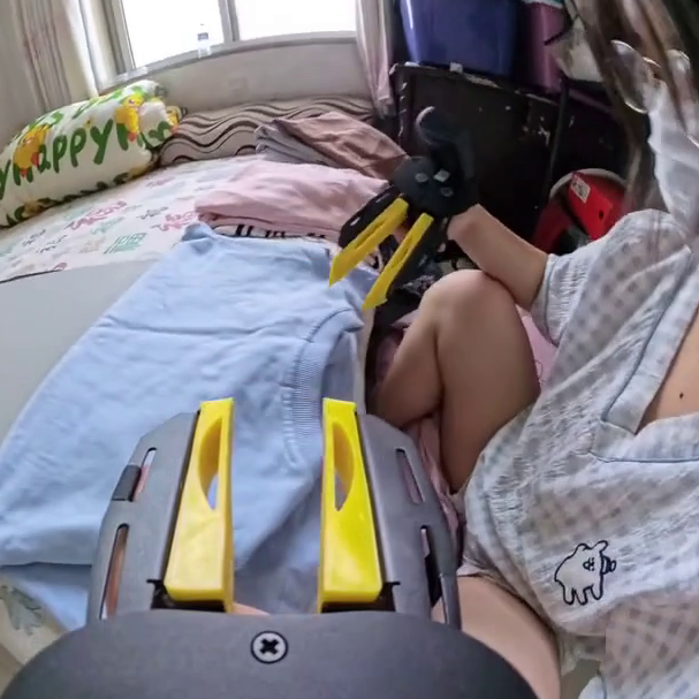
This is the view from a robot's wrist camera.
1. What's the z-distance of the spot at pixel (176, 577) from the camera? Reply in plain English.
The spot at pixel (176, 577) is at a depth of 50 mm.
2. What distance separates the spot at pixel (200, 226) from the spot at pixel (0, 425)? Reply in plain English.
The spot at pixel (0, 425) lies at a distance from the spot at pixel (200, 226) of about 483 mm.
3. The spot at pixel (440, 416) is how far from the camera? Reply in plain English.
From the lens, the spot at pixel (440, 416) is about 607 mm away.
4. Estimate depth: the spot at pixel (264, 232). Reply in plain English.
From where the picture was taken, the spot at pixel (264, 232) is about 644 mm away.
